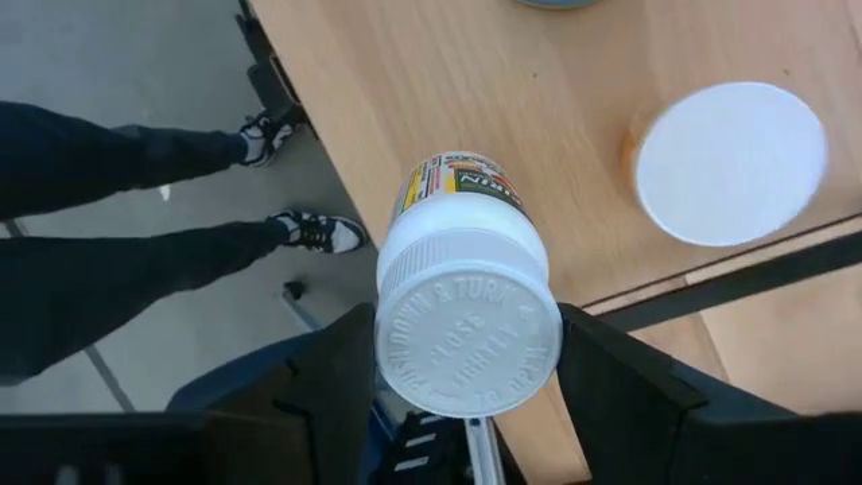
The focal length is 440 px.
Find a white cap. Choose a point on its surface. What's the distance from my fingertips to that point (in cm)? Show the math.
Where the fingertips would meet: at (470, 320), depth ≈ 10.9 cm
White cap: at (732, 152), depth ≈ 11.5 cm
Ahead = object depth - fingertip depth = 11.5 - 10.9 = 0.6 cm
Right of the fingertips ≈ 7.0 cm
Down from the fingertips ≈ -4.3 cm
Distance = √(ahead² + right² + down²) = √(0.6² + 7.0² + (-4.3)²) = 8.2 cm
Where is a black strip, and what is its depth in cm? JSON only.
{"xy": [837, 253], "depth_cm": 14.1}
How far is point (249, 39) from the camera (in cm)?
32.0
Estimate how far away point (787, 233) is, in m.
0.169
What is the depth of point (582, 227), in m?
0.190
